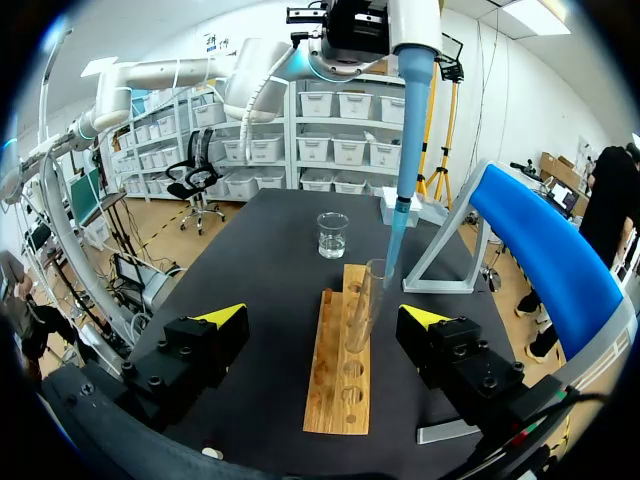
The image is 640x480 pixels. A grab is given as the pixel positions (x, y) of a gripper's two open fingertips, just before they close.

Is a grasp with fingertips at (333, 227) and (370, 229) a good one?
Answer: No

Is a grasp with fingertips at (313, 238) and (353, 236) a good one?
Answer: Yes

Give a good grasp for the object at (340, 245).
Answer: [[312, 231], [351, 233]]

